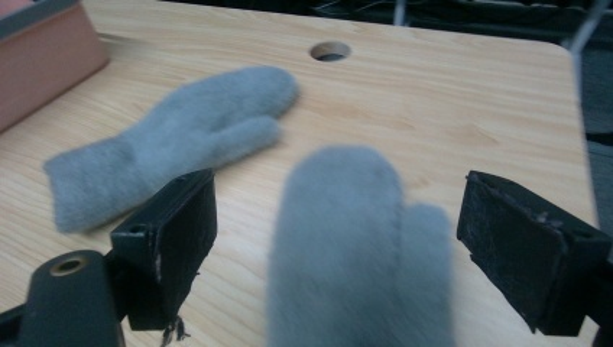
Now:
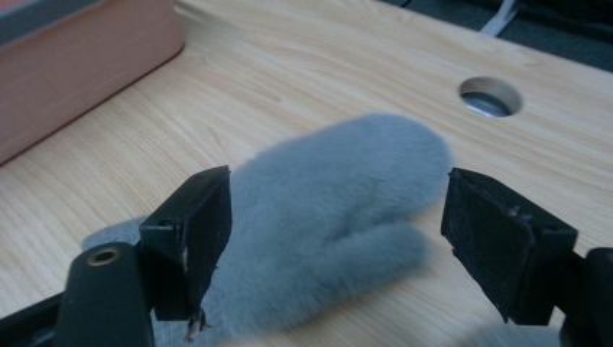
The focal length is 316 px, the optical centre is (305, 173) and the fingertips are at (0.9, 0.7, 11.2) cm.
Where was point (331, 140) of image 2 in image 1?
[211, 81]
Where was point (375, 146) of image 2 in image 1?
[241, 80]
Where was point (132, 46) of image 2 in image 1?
[65, 59]
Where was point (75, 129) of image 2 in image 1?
[27, 123]
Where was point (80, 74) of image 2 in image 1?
[25, 80]
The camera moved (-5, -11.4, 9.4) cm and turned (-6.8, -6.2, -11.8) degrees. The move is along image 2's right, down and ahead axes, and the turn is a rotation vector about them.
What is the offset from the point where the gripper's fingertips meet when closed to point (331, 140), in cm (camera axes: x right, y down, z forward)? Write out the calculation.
In image 1: (211, 81)
Lens distortion: small
With the camera's turn undone = (211, 81) rotated by (6.8, 6.2, 11.8) degrees = (269, 27)
Disparity in y = 27 − 140 = -113 px
Pixels from centre = 27 − 173 = -146 px
Depth = (focal length × move down − pixels from centre × move ahead) / disparity = (316 × (-11.4) − (-146) × 9.4) / (-113) = (-3602.4 − (-1372.4)) / (-113) = -2230 / (-113) = 19.7 cm
Right of the camera = (x − centre x) × depth / focal length = (331 − 305) × 19.7 / 316 = 1.6 cm
Down from the camera = (y − centre y) × depth / focal length = (140 − 173) × 19.7 / 316 = -2.1 cm
Offset = (right, down, depth) − fingertips = (1.6, -2.1, 19.7) − (0.9, 0.7, 11.2) = (0.7, -2.8, 8.5) cm
Would closing now pinch that exact spot? no
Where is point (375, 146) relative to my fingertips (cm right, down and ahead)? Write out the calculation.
In image 1: (241, 80)
Lens distortion: small
With the camera's turn undone = (241, 80) rotated by (6.8, 6.2, 11.8) degrees = (299, 31)
Disparity in y = 31 − 146 = -115 px
Pixels from centre = 31 − 173 = -142 px
Depth = (focal length × move down − pixels from centre × move ahead) / disparity = (316 × (-11.4) − (-142) × 9.4) / (-115) = (-3602.4 − (-1334.8)) / (-115) = -2267.6 / (-115) = 19.7 cm
Right of the camera = (x − centre x) × depth / focal length = (375 − 305) × 19.7 / 316 = 4.4 cm
Down from the camera = (y − centre y) × depth / focal length = (146 − 173) × 19.7 / 316 = -1.7 cm
Offset = (right, down, depth) − fingertips = (4.4, -1.7, 19.7) − (0.9, 0.7, 11.2) = (3.5, -2.4, 8.5) cm
Would closing now pinch that exact spot? no
